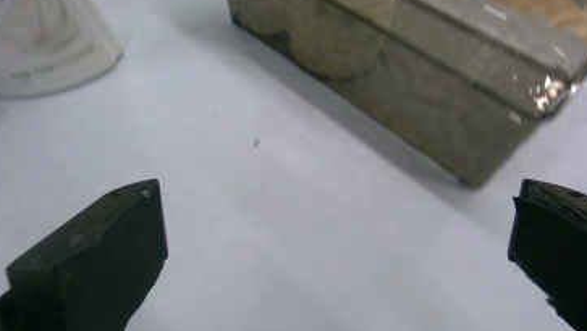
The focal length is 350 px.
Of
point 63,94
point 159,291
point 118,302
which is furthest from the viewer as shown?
point 63,94

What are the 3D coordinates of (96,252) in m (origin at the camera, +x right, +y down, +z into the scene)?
(-0.034, 0.015, 0.062)

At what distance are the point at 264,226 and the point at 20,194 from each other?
0.167 metres

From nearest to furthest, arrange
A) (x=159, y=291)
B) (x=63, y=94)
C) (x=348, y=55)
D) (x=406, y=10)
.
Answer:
1. (x=159, y=291)
2. (x=348, y=55)
3. (x=63, y=94)
4. (x=406, y=10)

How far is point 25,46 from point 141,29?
3.80 inches

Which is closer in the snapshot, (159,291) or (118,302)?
(118,302)

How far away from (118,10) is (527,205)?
378 millimetres

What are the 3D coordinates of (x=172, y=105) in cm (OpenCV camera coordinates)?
(-9.4, -4.6, 27.6)

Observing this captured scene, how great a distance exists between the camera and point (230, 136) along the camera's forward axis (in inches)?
10.16

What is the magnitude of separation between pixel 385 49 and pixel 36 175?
0.248 metres

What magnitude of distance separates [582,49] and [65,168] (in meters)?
0.388

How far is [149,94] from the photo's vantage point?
283mm

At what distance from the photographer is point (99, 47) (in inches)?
11.03

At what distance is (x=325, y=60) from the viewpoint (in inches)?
10.00

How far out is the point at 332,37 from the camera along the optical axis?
0.233 meters

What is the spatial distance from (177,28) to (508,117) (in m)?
0.282

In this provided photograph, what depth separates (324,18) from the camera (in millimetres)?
227

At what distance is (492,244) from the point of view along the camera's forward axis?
20.8cm

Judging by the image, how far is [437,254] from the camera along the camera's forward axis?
0.678 feet

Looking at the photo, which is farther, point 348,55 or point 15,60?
point 15,60

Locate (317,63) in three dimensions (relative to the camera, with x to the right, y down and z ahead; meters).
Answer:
(0.019, -0.077, 0.265)

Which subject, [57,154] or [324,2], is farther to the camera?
[57,154]

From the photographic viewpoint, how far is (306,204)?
0.227 meters
